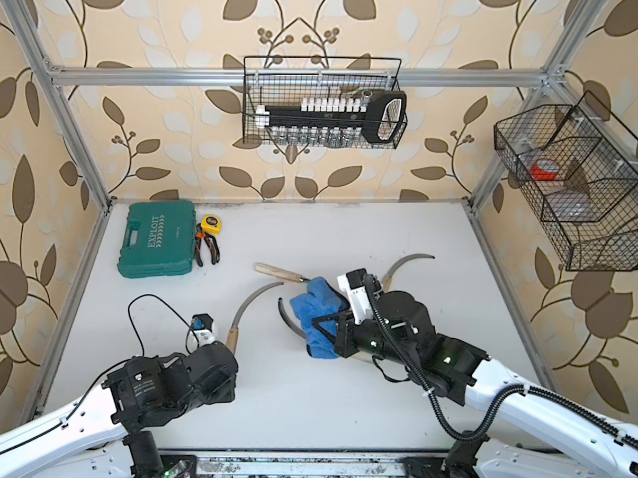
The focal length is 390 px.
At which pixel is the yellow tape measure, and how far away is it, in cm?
(210, 223), 114.7 cm
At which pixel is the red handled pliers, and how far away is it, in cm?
(200, 234), 113.4 cm
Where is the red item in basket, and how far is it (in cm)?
(537, 173), 82.9 cm
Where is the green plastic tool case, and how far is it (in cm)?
(159, 237), 107.5 cm
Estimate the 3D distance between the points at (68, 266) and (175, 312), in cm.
58.2
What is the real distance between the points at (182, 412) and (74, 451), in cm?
13.2
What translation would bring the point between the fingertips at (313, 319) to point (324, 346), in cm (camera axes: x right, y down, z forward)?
1.7, 4.5, -2.7
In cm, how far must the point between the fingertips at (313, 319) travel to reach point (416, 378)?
23.8
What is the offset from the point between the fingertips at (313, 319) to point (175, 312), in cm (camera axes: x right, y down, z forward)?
-24.4, -3.1, -9.9
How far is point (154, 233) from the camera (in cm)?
108.5
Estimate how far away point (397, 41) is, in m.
0.880
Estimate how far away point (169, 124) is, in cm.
105.7
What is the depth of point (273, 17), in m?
0.846
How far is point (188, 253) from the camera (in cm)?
105.6
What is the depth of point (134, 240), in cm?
109.7
